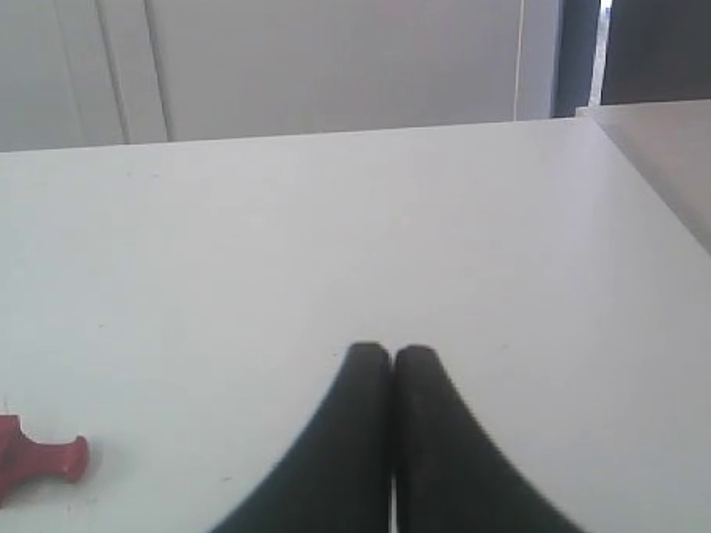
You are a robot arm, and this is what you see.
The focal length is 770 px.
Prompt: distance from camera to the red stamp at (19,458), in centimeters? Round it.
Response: 41 centimeters

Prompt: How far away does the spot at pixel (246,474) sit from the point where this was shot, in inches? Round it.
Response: 16 inches

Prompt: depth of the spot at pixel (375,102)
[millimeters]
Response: 989 millimeters

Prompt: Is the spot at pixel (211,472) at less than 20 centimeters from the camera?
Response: no

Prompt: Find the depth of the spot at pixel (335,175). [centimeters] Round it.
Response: 68 centimeters

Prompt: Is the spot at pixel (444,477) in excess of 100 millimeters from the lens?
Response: no

